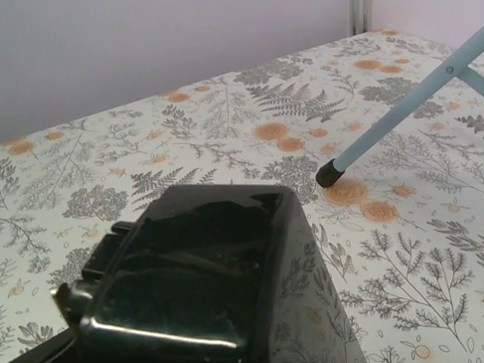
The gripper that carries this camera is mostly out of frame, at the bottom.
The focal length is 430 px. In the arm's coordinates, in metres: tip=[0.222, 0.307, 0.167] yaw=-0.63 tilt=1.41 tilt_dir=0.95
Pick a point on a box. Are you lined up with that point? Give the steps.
Box: pixel (194, 271)
Where the gripper would land if it went straight down: (306, 346)
Offset right in the picture ≈ -0.015 m
Offset up in the picture ≈ -0.013 m (measured in the arm's xy plane; from this camera angle, the point appears above the landing spot)
Picture right, in the arm's axes = (cos(yaw), sin(yaw)) = (cos(-0.63), sin(-0.63)) = (0.808, -0.589)
Picture up, in the arm's axes = (-sin(yaw), cos(yaw)) = (0.589, 0.808)
Move = offset right × picture right + offset up × picture up = -0.015 × (0.808, -0.589) + (-0.013) × (0.589, 0.808) = (-0.020, -0.002) m
Target = tip + move = (0.222, 0.307) + (-0.020, -0.002) = (0.202, 0.305) m
Length of the move = √((-0.020)² + (-0.002)²) = 0.02010 m
Lined up (within 0.02 m)? 0.02010 ≥ 0.02, so no
